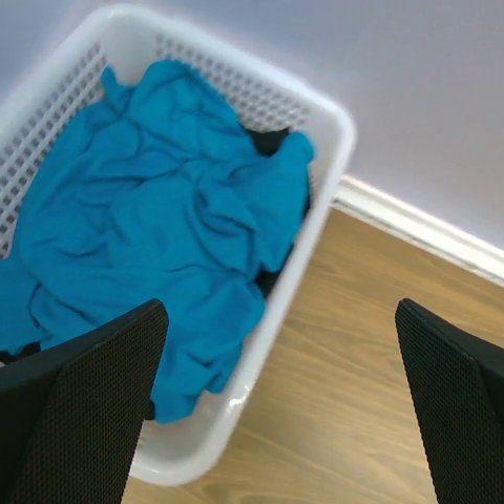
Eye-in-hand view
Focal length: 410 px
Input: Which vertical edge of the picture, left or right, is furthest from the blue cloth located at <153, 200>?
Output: right
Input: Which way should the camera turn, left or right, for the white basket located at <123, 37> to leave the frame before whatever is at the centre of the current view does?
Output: right
